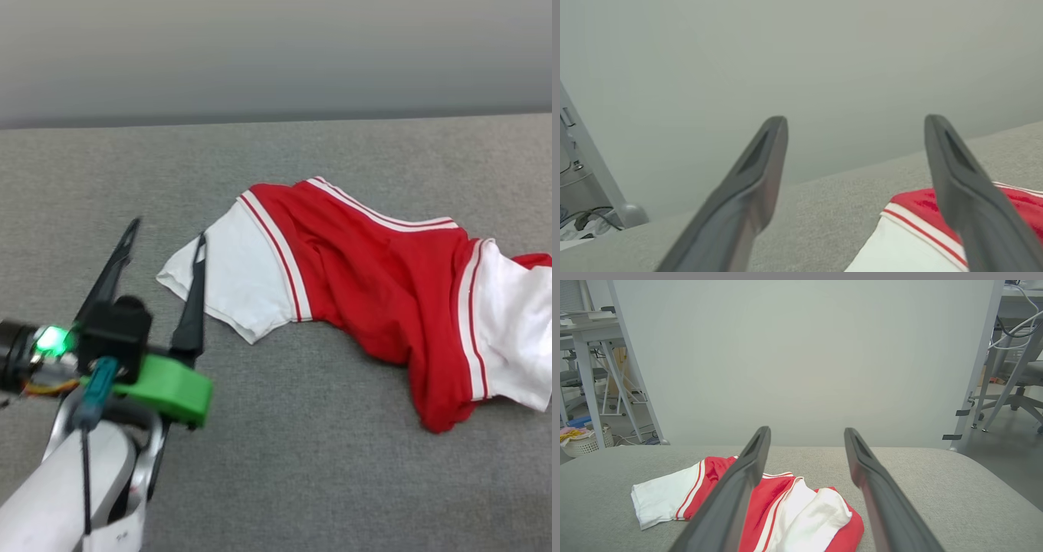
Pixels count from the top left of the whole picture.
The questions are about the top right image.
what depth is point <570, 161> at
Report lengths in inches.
Approximately 61.6 in
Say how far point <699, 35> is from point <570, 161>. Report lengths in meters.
Approximately 1.319 m
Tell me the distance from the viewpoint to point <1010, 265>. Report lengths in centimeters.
Approximately 6.0 cm
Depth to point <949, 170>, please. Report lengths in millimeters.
Approximately 80 mm
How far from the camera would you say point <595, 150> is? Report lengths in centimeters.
Approximately 65.3 cm
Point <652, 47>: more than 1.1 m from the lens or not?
Nope
